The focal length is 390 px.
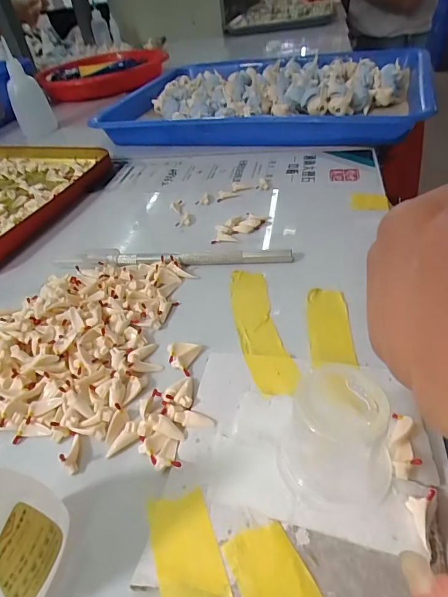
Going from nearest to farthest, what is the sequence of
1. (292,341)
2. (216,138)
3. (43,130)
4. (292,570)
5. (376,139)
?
(292,570)
(292,341)
(376,139)
(216,138)
(43,130)

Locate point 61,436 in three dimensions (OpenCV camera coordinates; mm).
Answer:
(-67, 57, 162)

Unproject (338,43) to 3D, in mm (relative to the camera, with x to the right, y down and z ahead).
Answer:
(251, -560, 862)

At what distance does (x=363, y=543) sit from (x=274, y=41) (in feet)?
3.405

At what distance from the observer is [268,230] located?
27.3 centimetres

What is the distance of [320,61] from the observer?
0.489 m

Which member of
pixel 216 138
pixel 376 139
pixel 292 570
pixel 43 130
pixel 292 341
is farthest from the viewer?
pixel 43 130

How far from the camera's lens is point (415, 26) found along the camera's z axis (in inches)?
43.35

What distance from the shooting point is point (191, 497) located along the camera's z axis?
13.7cm

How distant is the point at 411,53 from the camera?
47.0cm

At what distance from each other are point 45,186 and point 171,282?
211mm

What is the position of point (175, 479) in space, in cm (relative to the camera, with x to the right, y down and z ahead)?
(-1.8, 6.6, 14.4)

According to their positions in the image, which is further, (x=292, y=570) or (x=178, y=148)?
(x=178, y=148)

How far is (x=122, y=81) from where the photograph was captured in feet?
1.904

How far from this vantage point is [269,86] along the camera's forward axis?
44.2cm

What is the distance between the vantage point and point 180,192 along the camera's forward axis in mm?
329

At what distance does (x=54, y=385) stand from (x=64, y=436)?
26 mm

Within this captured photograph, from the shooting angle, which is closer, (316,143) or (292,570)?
(292,570)

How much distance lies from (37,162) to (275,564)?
42.0cm

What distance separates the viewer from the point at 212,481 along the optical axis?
0.139 meters

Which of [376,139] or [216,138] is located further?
[216,138]

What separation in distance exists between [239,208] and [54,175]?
0.199 meters
